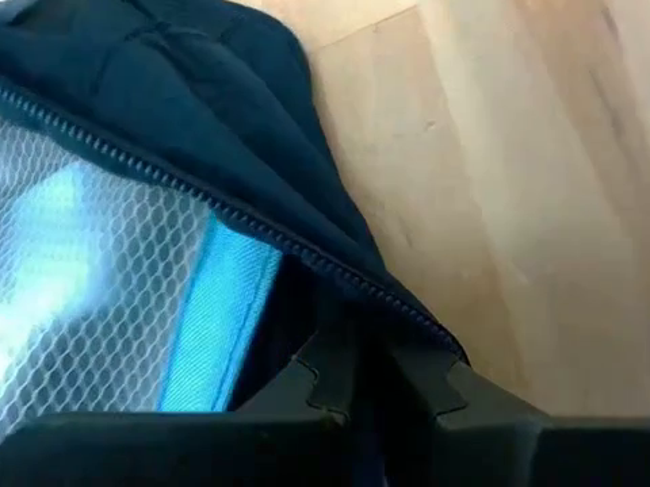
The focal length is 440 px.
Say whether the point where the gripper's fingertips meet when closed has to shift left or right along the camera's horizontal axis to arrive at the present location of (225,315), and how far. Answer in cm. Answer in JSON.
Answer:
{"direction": "left", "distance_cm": 3.6}

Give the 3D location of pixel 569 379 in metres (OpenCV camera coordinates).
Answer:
(0.057, 0.032, 0.101)

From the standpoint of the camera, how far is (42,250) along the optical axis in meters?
0.139

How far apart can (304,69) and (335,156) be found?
0.030m

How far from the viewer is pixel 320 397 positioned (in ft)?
0.199

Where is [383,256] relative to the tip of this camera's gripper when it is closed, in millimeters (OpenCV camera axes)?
(7, -17, 12)

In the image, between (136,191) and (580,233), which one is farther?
(136,191)

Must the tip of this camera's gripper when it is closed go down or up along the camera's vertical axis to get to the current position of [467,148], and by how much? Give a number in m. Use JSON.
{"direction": "up", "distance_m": 0.046}

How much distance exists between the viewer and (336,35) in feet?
0.443

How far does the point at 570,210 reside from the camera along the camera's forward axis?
0.106 meters

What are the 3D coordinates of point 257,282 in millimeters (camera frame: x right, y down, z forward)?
(-18, 10, 116)

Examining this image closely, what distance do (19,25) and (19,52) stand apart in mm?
19

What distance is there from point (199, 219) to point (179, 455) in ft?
0.323

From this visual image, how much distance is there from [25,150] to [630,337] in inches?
7.31

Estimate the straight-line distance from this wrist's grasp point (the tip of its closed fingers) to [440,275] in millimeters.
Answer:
25

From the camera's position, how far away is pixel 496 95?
0.115 metres

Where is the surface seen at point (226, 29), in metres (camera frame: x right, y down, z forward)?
(-0.031, -0.067, 0.137)

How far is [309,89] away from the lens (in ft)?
0.440

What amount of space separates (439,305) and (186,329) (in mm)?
70

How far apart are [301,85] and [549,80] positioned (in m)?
0.068

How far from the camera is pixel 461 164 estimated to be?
117 mm

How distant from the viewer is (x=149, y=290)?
0.128m

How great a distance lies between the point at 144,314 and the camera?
128 mm
